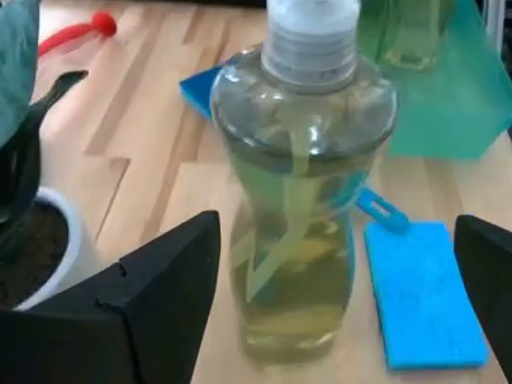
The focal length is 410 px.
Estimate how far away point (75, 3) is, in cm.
52.5
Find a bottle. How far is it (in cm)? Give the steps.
Pixel: (303, 98)
Edges: (224, 145), (380, 145)
Size in the image = 380 − 224 = 156 px
True size ≈ 4.8 cm
Depth = focal length × true size / size in the image = 410 × 4.8 / 156 = 12.6 cm
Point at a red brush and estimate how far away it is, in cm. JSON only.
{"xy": [103, 23], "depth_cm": 46.1}
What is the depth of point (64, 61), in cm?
44.2
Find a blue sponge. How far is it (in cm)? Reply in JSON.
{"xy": [430, 325], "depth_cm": 26.3}
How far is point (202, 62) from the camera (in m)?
0.46
